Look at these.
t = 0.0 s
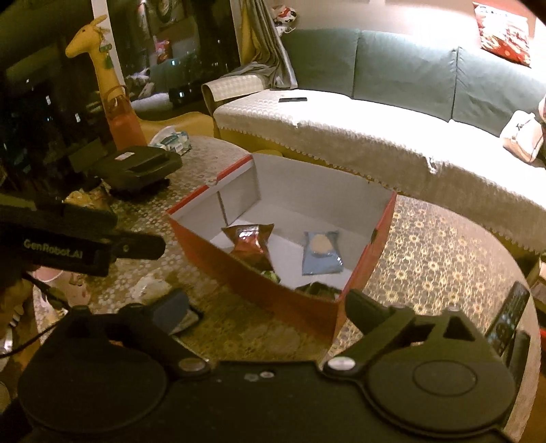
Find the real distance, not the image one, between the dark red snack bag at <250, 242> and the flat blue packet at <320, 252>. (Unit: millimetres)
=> Roughly 109 millimetres.
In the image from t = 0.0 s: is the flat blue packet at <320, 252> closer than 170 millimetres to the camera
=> Nope.
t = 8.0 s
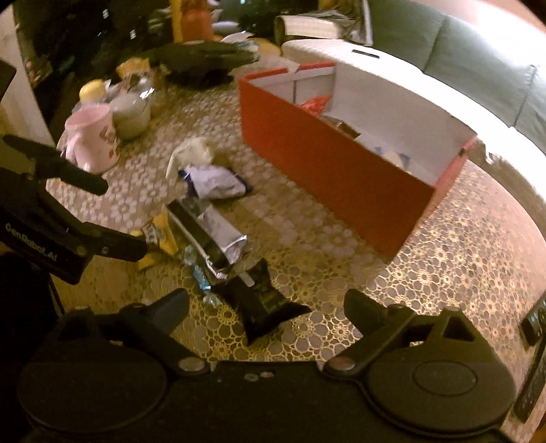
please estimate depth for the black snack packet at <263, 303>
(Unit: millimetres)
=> Roughly 191 millimetres.
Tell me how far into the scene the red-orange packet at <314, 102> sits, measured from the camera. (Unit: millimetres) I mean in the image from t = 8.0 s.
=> Roughly 326 millimetres.
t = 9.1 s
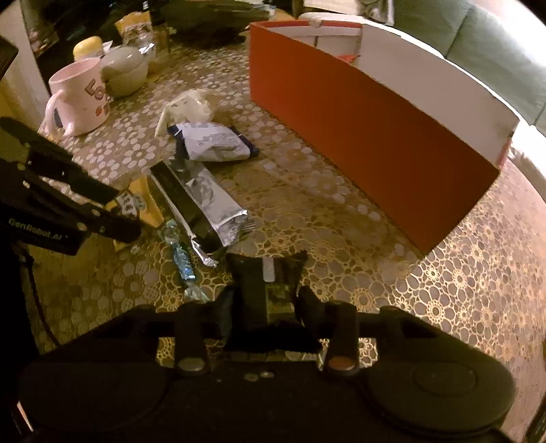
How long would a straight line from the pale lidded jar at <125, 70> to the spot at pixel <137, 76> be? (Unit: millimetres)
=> Roughly 27 millimetres.
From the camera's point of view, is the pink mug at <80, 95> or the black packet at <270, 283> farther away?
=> The pink mug.
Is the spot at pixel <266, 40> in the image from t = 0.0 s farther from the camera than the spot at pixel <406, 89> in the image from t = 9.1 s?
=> Yep.
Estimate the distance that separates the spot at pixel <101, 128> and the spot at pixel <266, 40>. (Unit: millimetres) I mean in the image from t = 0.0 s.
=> Roughly 1858 millimetres.
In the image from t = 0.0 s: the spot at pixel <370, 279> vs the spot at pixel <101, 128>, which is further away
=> The spot at pixel <101, 128>.
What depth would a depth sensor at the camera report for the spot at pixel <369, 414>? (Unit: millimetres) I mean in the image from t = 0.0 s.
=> Roughly 39 millimetres.
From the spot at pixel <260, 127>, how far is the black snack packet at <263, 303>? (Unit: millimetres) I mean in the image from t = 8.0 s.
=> Roughly 228 millimetres.
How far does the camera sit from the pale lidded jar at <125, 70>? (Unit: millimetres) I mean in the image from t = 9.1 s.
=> Roughly 281 millimetres.
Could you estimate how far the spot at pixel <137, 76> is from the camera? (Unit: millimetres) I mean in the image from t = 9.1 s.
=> Roughly 306 millimetres.
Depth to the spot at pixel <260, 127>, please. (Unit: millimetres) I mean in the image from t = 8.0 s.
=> Roughly 314 millimetres.
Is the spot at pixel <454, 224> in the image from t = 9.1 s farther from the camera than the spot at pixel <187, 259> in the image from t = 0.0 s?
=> Nope.
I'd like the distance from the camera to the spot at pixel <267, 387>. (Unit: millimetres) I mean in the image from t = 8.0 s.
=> Roughly 49 millimetres.
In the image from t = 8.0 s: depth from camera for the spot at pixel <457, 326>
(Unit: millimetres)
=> Roughly 70 millimetres.
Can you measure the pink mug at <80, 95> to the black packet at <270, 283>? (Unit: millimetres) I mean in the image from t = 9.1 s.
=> Roughly 331 millimetres.
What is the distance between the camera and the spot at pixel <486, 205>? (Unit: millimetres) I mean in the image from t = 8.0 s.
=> Roughly 309 millimetres.
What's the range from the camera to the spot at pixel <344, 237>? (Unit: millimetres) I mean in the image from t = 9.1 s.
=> Roughly 199 millimetres.
